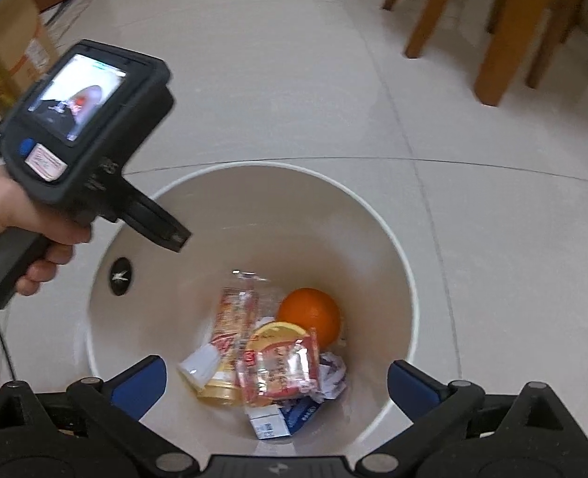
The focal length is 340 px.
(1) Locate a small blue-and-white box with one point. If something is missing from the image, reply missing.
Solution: [290, 416]
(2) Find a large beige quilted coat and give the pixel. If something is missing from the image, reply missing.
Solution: missing
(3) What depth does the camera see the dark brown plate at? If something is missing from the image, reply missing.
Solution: missing
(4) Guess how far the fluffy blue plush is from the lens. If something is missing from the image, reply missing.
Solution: missing
